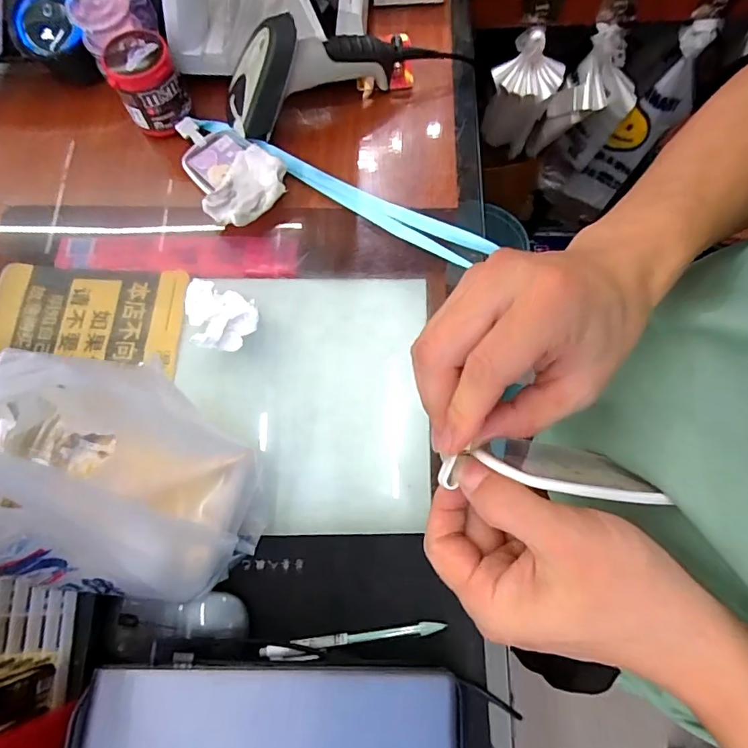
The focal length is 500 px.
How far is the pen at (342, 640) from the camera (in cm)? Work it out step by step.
Edges: (261, 657), (446, 627)
Actual span across the line of sight: about 14.1 cm
Span in pixels = sqrt((446 - 261)^2 + (657 - 627)^2) = 187 px
Distance = focal length * actual span / span in pixels = 500 * 14.1 / 187 = 37.7 cm
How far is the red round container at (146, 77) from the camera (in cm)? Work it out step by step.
Edges: (124, 33), (168, 136)
Actual span across the line of sight: about 11.6 cm
Span in pixels = sqrt((168 - 124)^2 + (136 - 33)^2) = 112 px
Distance = focal length * actual span / span in pixels = 500 * 11.6 / 112 = 51.8 cm
